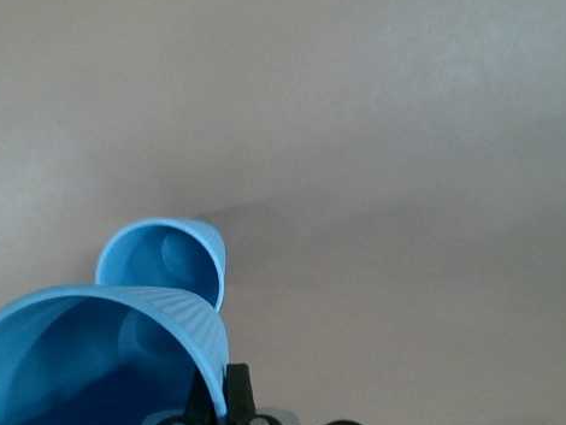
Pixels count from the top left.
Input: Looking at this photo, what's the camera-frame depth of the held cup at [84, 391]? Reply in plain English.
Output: 7.7 inches.
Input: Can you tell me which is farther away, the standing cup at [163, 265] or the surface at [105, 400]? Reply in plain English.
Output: It would be the standing cup at [163, 265].
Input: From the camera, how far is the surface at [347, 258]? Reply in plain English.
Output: The surface at [347, 258] sits about 15.3 inches away.
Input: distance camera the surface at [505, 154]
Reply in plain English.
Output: Somewhere near 14.8 inches.
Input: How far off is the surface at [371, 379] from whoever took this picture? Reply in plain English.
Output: It's about 15.8 inches away.
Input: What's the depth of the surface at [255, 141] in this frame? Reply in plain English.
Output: 14.9 inches or so.
